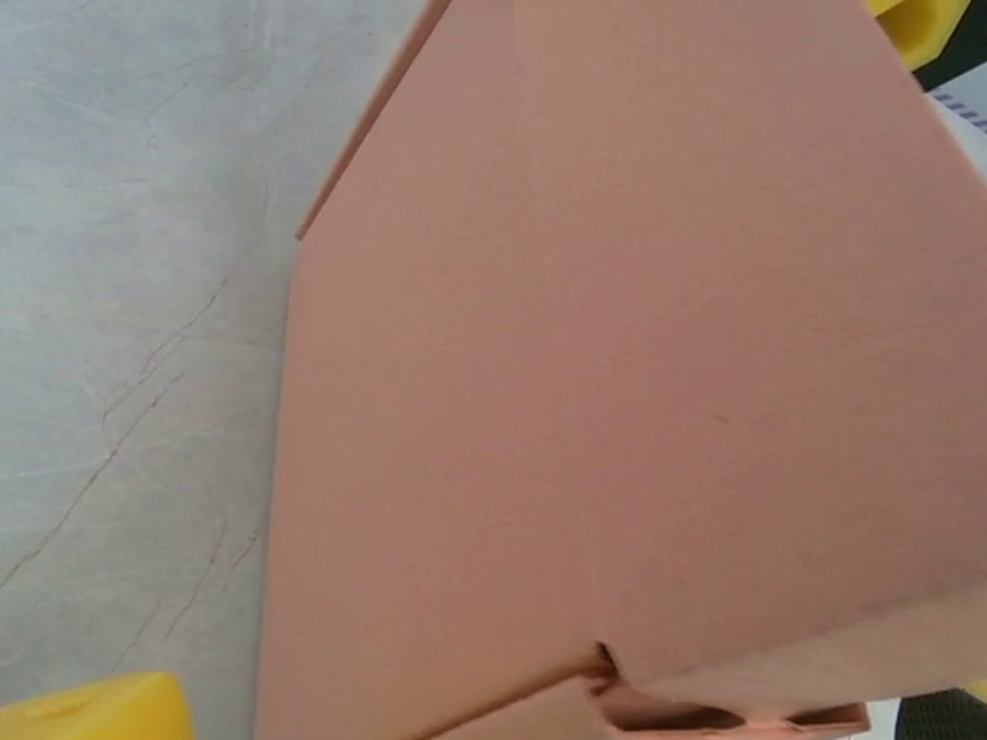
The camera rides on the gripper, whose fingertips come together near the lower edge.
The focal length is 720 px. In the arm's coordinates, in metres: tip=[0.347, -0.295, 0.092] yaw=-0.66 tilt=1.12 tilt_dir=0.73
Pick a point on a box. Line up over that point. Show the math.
Box: at (662, 366)
Spot straight below the gripper: (547, 712)
Gap right in the image ≈ -0.005 m (as if seen from straight overhead; perspective puts the point's pixel right of the landing spot)
Gap up in the image ≈ 0.021 m
Image right, in the arm's axes = (cos(yaw), sin(yaw)) = (cos(-0.66), sin(-0.66)) = (0.790, -0.613)
Image up, in the arm's axes = (-sin(yaw), cos(yaw)) = (0.613, 0.790)
Move = gap right * image right + gap up * image up = -0.005 * (0.790, -0.613) + 0.021 * (0.613, 0.790) = (0.009, 0.020) m
Goal = tip + move = (0.347, -0.295) + (0.009, 0.020) = (0.356, -0.275) m
Length of the move = sqrt(0.009^2 + 0.020^2) = 0.022 m
Lined up already (within 0.02 m)? 0.022 >= 0.02, so no
